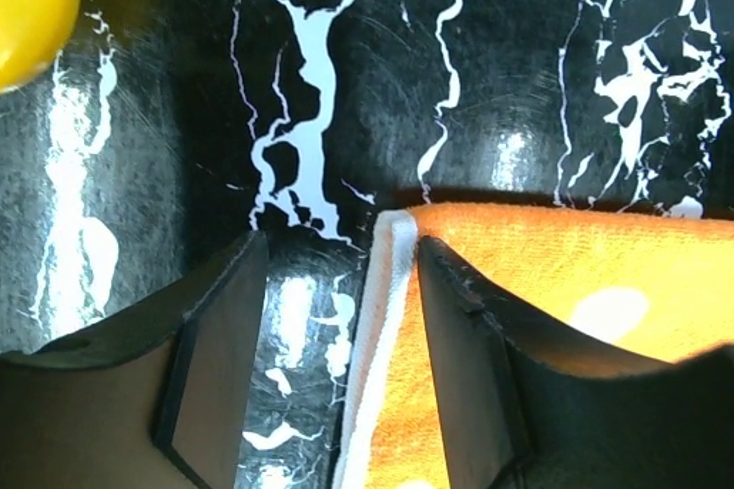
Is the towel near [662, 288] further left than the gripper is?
No
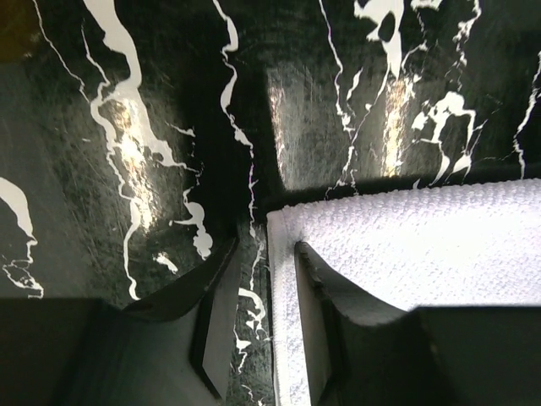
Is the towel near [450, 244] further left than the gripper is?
No
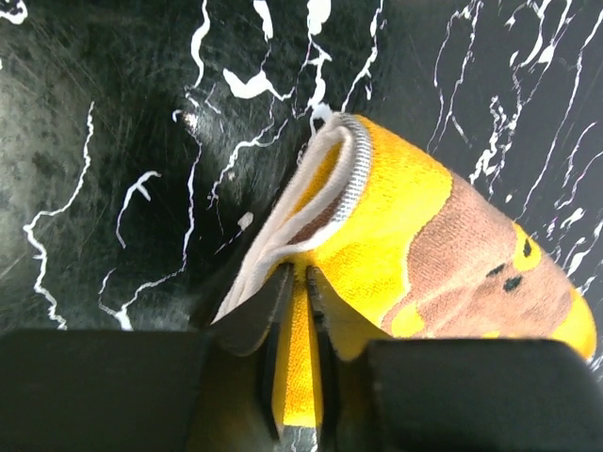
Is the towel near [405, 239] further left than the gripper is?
No
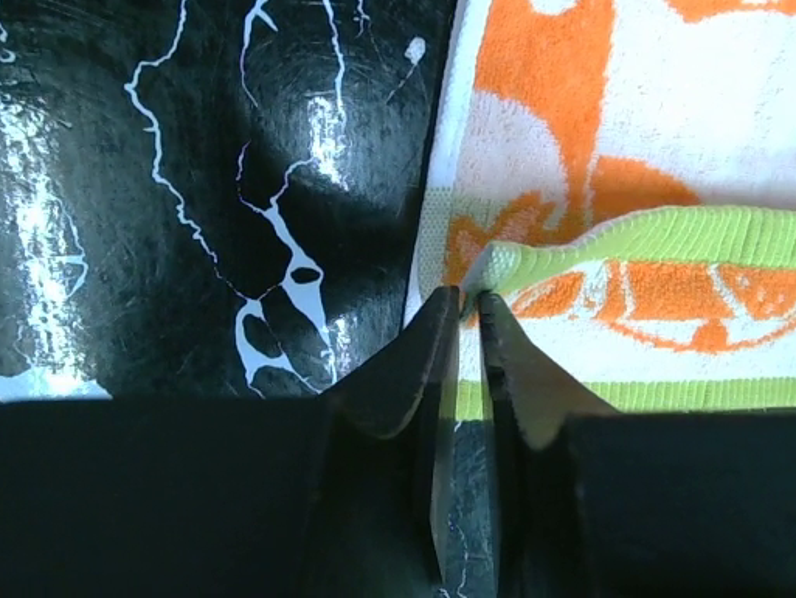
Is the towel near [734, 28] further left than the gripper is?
No
